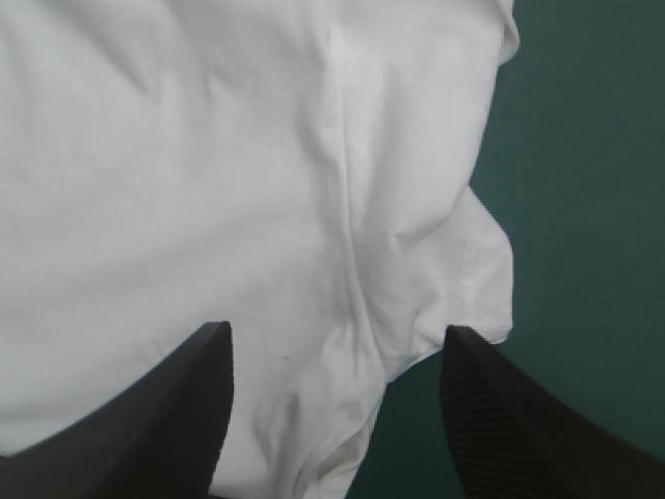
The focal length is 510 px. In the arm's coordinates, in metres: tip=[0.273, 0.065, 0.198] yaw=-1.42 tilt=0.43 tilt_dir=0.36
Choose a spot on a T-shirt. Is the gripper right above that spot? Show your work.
T-shirt: at (253, 163)
Where the gripper would land: (354, 311)
Gap right in the image ≈ -0.051 m
Gap up in the image ≈ 0.066 m
Image right, in the arm's axes = (cos(yaw), sin(yaw)) = (cos(-1.42), sin(-1.42)) = (0.150, -0.989)
Image up, in the arm's axes = (-sin(yaw), cos(yaw)) = (0.989, 0.150)
Move = gap right * image right + gap up * image up = -0.051 * (0.150, -0.989) + 0.066 * (0.989, 0.150) = (0.058, 0.060) m
Target = tip + move = (0.273, 0.065) + (0.058, 0.060) = (0.331, 0.125) m
Distance to move = sqrt(0.058^2 + 0.060^2) = 0.083 m
Lined up (within 0.02 m)? 0.083 >= 0.02, so no
